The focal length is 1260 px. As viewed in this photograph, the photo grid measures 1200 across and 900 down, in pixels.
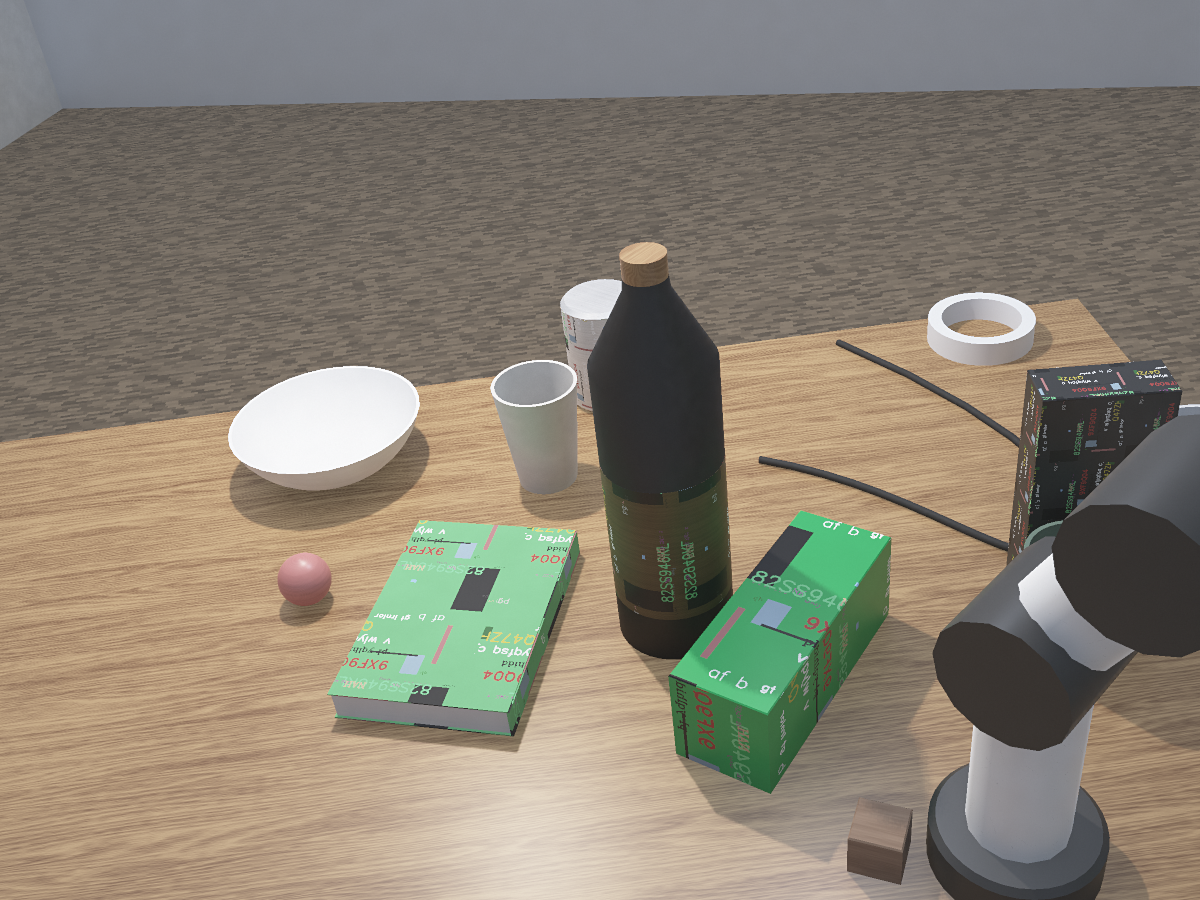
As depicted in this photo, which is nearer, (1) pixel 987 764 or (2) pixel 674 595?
(1) pixel 987 764

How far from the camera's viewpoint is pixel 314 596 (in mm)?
1007

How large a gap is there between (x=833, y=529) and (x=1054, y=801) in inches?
10.80

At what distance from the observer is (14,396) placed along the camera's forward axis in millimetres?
3191

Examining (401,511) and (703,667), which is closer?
(703,667)

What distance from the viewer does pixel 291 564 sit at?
1.005m

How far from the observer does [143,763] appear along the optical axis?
90.4 centimetres

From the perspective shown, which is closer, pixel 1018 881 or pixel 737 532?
pixel 1018 881

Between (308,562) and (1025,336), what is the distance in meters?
0.698

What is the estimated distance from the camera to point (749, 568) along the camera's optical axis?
1008 mm

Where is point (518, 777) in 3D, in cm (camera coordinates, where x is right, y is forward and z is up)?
(-5.5, 85.8, -22.2)

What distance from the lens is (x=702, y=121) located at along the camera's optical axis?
13.887 feet

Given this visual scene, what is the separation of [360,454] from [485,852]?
0.482 m

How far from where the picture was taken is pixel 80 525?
1.151 meters

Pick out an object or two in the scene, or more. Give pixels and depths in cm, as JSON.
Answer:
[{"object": "bowl", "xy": [325, 427], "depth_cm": 122.8}, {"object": "book", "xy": [459, 628], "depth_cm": 94.9}]

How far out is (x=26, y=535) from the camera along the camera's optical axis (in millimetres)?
1147

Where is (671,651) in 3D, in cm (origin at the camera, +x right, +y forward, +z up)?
(5.3, 92.9, -14.8)

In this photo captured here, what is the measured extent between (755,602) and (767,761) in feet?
0.363
